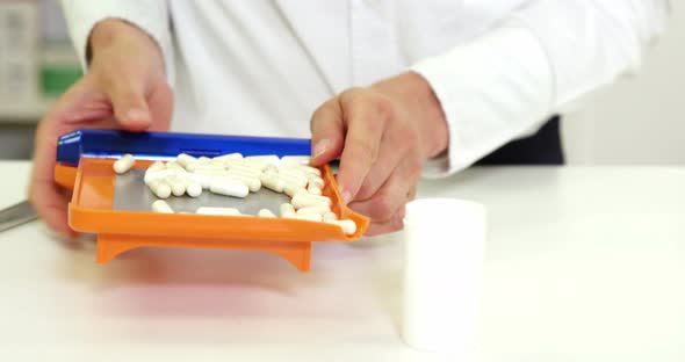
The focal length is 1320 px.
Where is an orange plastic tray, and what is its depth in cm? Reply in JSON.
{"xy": [192, 225], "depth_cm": 74.8}
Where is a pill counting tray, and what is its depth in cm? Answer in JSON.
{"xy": [185, 230], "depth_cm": 75.2}
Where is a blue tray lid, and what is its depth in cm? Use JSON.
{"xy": [168, 144], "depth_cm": 97.3}
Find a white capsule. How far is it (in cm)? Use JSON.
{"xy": [218, 211], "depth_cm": 79.6}
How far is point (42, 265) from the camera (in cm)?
89.2
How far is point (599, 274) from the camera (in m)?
0.896
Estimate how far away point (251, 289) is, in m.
0.855
